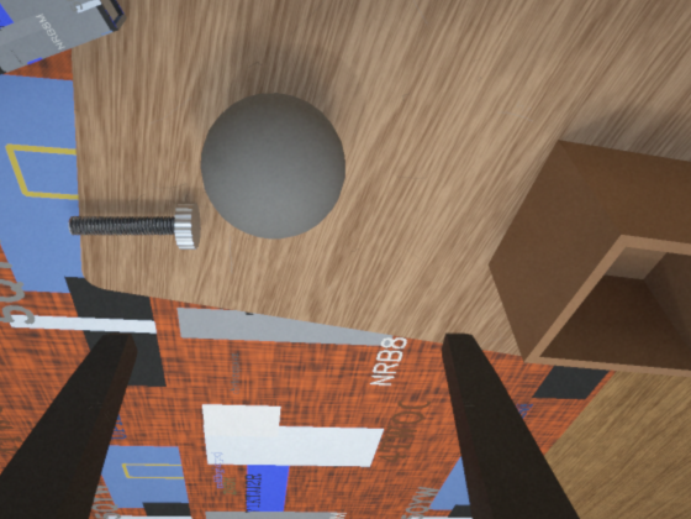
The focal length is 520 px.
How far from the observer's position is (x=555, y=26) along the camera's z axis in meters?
0.213

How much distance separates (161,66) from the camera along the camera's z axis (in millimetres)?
214

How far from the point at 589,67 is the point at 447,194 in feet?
0.278

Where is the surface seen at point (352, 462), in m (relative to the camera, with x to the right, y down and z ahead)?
(0.006, 0.190, 0.484)

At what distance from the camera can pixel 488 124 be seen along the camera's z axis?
0.243 metres

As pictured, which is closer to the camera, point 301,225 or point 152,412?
point 301,225

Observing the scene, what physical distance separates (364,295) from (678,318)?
17.6cm

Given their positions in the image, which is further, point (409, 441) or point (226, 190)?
point (409, 441)

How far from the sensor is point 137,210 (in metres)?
0.266

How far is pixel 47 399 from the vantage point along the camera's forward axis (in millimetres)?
385

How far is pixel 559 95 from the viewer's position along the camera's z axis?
23.5cm

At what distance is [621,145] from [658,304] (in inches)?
4.23

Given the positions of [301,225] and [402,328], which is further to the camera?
[402,328]

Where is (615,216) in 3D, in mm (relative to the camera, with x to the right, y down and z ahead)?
(108, -17, 209)

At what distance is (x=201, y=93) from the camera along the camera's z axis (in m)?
0.224

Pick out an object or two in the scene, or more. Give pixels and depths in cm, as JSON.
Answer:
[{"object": "bin", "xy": [641, 287], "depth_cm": 31.4}, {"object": "bolt", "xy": [178, 226], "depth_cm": 24.8}, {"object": "ball", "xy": [273, 166], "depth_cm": 18.7}]

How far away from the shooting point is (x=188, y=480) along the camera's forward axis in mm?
493

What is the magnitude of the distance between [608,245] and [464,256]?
0.333 ft
